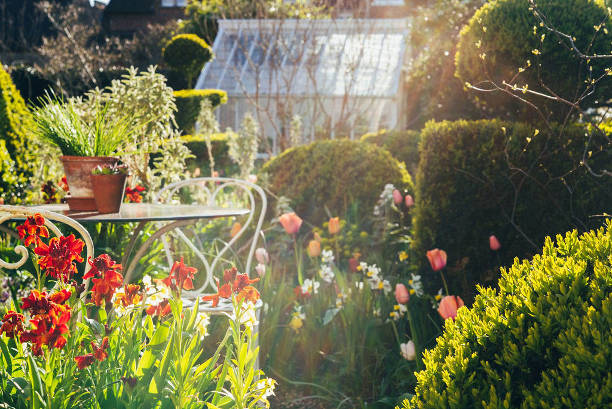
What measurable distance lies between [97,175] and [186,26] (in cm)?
1752

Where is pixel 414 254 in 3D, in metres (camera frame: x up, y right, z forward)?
(-0.35, 0.77, 3.84)

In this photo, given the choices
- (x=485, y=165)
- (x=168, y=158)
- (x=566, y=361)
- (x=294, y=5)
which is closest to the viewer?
(x=566, y=361)

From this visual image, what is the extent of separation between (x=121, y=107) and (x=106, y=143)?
170 centimetres

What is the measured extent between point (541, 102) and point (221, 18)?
1634 centimetres

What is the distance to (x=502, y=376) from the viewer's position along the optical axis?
144cm

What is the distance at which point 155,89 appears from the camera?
4262 mm

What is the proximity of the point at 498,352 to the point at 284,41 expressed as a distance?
792 cm

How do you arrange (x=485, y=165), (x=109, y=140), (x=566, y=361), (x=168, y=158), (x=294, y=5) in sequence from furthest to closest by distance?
(x=294, y=5)
(x=168, y=158)
(x=485, y=165)
(x=109, y=140)
(x=566, y=361)

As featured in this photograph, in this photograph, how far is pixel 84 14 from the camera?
2425 centimetres

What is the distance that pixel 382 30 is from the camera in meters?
13.6

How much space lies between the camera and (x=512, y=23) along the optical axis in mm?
3561

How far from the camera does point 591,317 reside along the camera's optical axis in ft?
4.30

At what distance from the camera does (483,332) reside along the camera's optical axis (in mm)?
1508

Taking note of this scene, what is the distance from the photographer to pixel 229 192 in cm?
758

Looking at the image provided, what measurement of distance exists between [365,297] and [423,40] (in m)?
8.28

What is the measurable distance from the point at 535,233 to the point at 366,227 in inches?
63.5

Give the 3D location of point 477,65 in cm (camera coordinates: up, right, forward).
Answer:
(97, 120, 379)

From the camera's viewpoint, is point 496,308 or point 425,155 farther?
point 425,155

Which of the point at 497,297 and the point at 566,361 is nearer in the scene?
the point at 566,361

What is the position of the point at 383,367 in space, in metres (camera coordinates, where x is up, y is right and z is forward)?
(-0.96, 0.46, 3.20)

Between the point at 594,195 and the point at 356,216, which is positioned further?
the point at 356,216

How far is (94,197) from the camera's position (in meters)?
2.69
